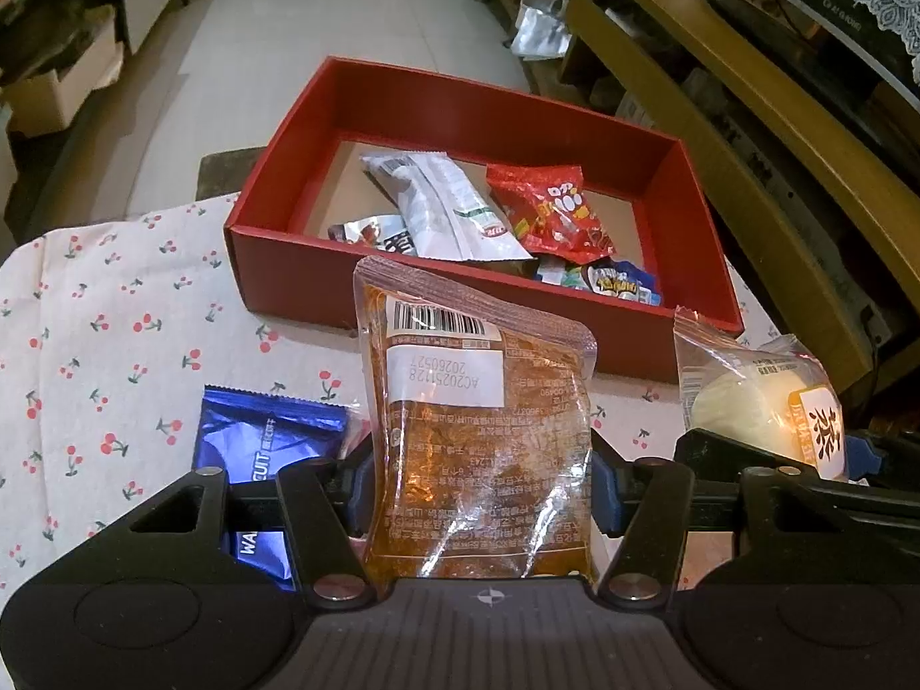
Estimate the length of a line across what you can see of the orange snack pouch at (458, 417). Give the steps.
True size ≈ 6.2 cm
Edge pixels: (371, 418), (591, 416)
Size in the image = sqrt((591 - 371)^2 + (418 - 416)^2) = 220 px
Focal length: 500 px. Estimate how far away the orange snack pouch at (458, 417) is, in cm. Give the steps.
Depth = focal length * true size / size in the image = 500 * 6.2 / 220 = 14.1 cm
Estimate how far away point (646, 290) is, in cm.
33.7
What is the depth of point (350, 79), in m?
0.332
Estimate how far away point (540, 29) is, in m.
0.862
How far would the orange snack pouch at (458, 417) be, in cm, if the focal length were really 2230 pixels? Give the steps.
Depth = focal length * true size / size in the image = 2230 * 6.2 / 220 = 62.8 cm
